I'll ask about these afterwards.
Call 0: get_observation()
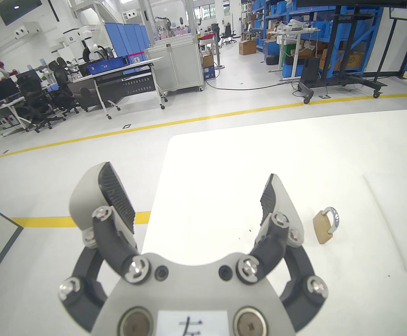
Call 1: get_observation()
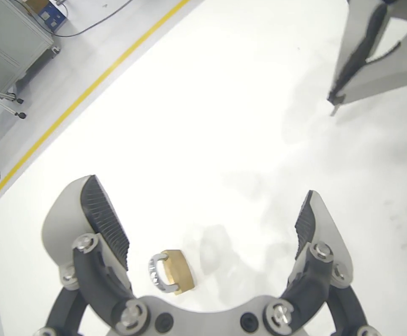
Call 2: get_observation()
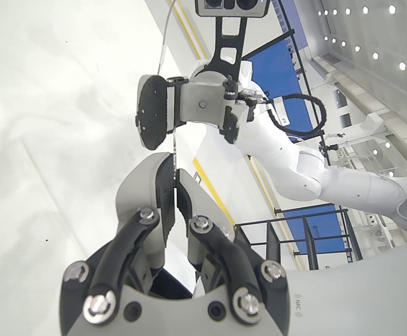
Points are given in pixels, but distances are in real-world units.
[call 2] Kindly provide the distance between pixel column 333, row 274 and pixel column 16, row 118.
0.57 m
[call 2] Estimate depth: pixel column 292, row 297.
0.38 m
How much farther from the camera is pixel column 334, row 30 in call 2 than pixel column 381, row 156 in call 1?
5.04 m
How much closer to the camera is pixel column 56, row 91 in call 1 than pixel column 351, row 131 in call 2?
2.82 m
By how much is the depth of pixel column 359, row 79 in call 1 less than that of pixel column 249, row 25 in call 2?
2.55 m
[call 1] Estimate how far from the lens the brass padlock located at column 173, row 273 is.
0.20 m
